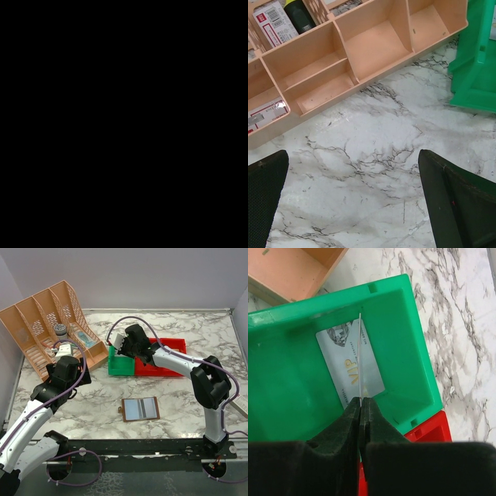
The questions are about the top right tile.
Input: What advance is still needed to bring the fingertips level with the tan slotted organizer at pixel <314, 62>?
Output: 17.3 cm
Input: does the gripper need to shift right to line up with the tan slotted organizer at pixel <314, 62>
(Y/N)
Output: N
